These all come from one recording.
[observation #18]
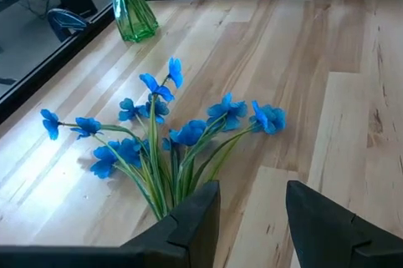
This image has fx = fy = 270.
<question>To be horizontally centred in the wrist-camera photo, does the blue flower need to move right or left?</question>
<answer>right</answer>
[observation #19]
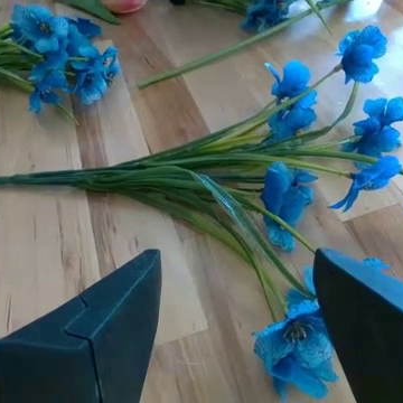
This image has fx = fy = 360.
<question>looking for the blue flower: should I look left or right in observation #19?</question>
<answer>right</answer>
